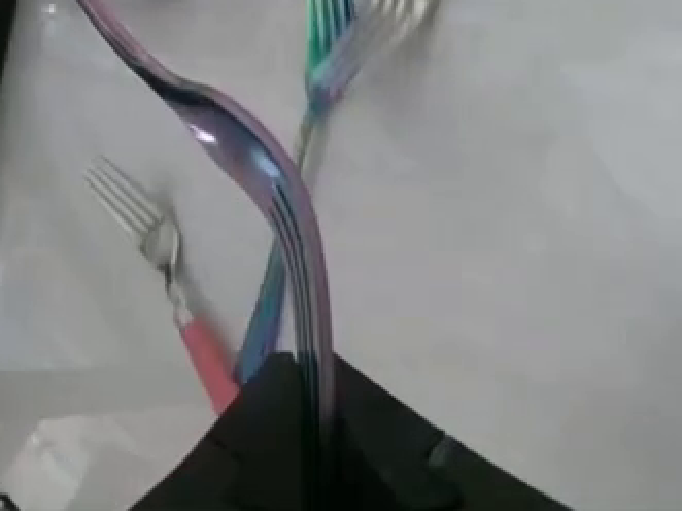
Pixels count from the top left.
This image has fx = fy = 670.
what depth is the surface at x=264, y=40 at
Tell me briefly. Answer: The depth is 29 centimetres.
what's the gap in depth from the surface at x=357, y=132 to the surface at x=23, y=108
Tell me briefly. Answer: The surface at x=23, y=108 sits 14 centimetres further back.
Ranking the surface at x=678, y=235 and the surface at x=116, y=169 by distance from the camera, which comes out farther? Tell me briefly. Answer: Farther: the surface at x=116, y=169
Depth to the surface at x=1, y=454, please. Tell me briefly. Answer: Maybe 41 centimetres.
Depth of the surface at x=417, y=165 from the viewer? Tell me briefly. Answer: Estimated at 25 centimetres.
